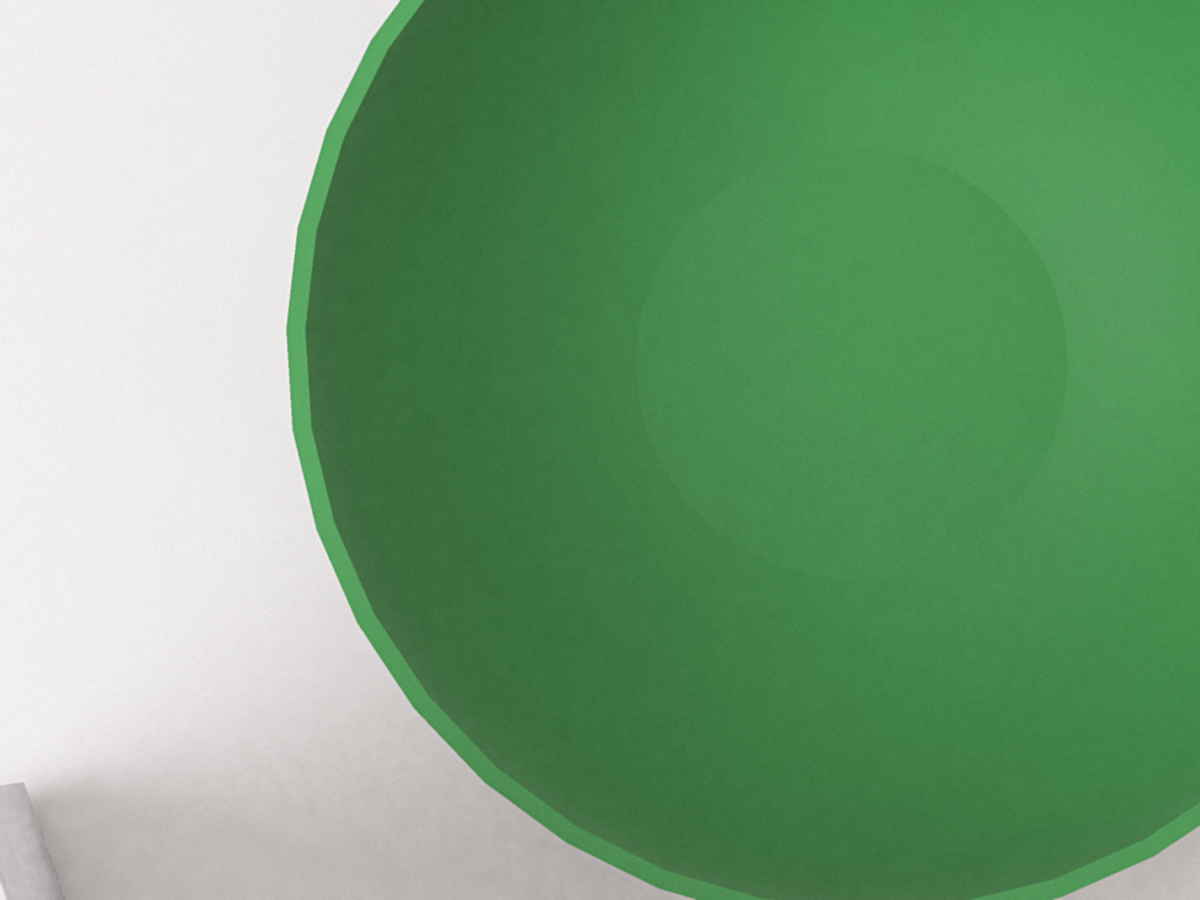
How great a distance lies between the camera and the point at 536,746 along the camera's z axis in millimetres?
738

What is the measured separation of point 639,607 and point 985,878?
82 mm

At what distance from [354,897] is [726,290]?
120mm

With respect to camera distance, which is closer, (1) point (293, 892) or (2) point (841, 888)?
(2) point (841, 888)

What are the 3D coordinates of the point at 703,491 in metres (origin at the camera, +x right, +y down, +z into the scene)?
(0.017, 0.007, 0.778)

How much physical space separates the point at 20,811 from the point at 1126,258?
209mm

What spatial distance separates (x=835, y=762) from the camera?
2.494 feet

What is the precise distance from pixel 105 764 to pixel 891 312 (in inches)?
6.02

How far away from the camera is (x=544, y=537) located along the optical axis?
2.521ft

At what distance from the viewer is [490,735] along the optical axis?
28.69 inches

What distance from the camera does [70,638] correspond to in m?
0.78

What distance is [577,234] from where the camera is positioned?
776mm

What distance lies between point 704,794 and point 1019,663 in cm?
6.0

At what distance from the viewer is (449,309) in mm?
762

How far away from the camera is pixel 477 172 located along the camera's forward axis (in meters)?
0.76

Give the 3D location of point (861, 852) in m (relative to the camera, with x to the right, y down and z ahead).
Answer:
(0.042, 0.064, 0.741)

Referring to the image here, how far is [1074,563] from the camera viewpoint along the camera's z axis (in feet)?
2.54

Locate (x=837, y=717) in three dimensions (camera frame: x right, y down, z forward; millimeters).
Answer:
(39, 44, 767)

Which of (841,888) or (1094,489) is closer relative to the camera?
(841,888)

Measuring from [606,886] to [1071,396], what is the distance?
0.373 feet
